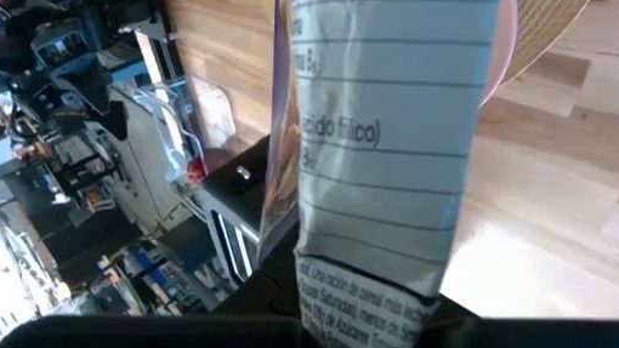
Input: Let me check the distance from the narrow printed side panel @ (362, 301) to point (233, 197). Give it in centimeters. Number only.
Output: 39.4
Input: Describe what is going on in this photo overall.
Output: A package with printed Spanish text and ruled lines is held close to the camera over a light wooden surface. The view is turned on its side, and a cluttered room with equipment and shelves can be seen on the left.
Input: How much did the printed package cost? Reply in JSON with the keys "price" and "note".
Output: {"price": null, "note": "The price can't be told from the photo."}
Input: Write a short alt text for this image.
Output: Close-up of a printed food package above a wooden surface, with a cluttered workspace behind it.
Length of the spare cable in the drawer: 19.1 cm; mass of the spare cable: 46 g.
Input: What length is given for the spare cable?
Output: 19.1 cm
